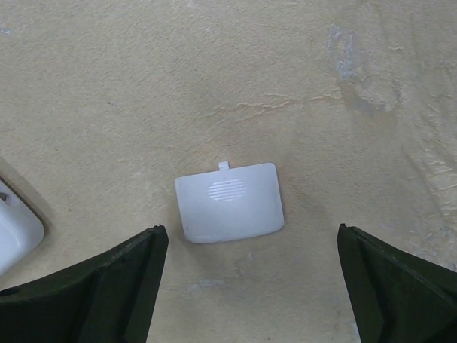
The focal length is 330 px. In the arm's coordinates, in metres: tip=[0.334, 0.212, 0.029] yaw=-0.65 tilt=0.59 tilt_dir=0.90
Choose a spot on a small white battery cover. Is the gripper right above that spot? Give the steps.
Small white battery cover: pixel (230, 201)
Going straight down, the gripper lands at: (252, 216)
Gap right in the picture ~ -0.011 m
Gap up in the picture ~ 0.008 m
Picture right, in the arm's axes = (cos(yaw), sin(yaw)) = (cos(-0.65), sin(-0.65)) = (0.796, -0.605)
Picture up, in the arm's axes = (-sin(yaw), cos(yaw)) = (0.605, 0.796)
Move = gap right * picture right + gap up * picture up = -0.011 * (0.796, -0.605) + 0.008 * (0.605, 0.796) = (-0.004, 0.013) m
Goal = tip + move = (0.334, 0.212) + (-0.004, 0.013) = (0.330, 0.225) m
Length of the move = sqrt((-0.004)**2 + 0.013**2) = 0.014 m
Lined up (within 0.02 m)? 0.014 < 0.02, so yes
